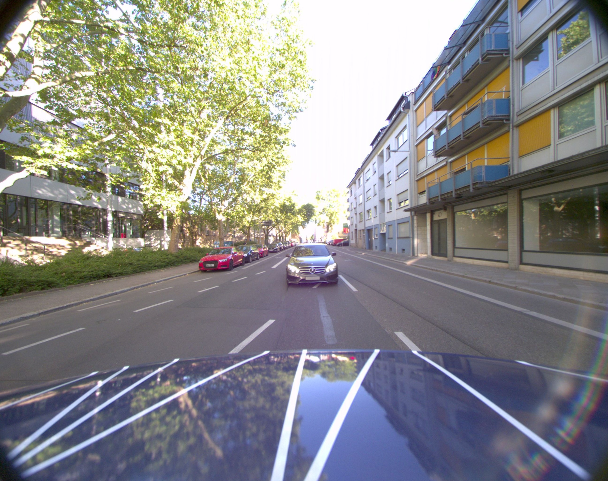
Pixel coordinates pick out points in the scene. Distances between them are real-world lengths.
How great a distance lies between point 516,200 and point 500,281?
12.2ft

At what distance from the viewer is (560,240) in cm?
1269

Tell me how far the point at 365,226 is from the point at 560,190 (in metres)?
25.0

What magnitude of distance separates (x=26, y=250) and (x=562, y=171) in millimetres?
23427

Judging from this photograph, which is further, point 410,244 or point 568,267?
point 410,244

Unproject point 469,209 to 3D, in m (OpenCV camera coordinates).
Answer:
(8.92, -1.84, 11.62)

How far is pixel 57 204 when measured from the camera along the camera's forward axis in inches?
759

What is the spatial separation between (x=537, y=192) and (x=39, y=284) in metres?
17.8

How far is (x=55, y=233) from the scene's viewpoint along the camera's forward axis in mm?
19098

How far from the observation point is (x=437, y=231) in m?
14.6

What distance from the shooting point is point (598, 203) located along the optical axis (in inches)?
483

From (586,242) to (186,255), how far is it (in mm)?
25466

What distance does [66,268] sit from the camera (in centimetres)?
844

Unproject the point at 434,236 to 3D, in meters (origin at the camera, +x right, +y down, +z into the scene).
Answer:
(8.99, -0.45, 14.81)

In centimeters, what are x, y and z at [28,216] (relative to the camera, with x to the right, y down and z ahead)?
(-2235, -213, 1722)

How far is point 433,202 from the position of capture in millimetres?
12326

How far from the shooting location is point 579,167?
20.8 feet

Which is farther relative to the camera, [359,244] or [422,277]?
[359,244]

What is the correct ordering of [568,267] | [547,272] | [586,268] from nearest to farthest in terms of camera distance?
[586,268] < [568,267] < [547,272]

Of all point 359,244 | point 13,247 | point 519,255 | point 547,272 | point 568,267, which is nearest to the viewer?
point 568,267

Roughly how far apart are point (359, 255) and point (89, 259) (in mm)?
20603

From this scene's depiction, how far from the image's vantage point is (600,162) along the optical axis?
5.82 m

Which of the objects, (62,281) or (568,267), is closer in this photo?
(568,267)
